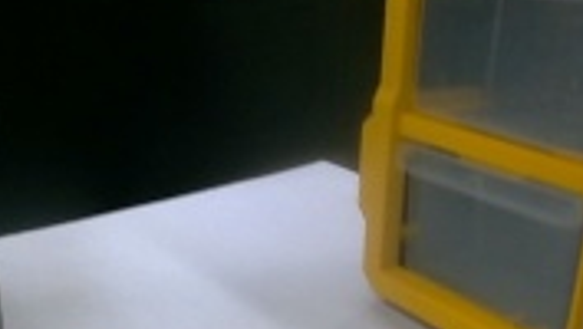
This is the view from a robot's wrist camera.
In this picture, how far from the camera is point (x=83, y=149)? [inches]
54.1 inches.

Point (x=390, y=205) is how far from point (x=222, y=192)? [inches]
9.4 inches.

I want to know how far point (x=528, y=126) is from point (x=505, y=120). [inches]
0.5 inches.

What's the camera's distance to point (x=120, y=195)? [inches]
56.7 inches.

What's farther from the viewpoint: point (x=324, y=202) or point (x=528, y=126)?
Point (x=324, y=202).

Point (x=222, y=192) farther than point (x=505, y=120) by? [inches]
10.7 inches.

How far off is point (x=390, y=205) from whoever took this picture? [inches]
16.4 inches.

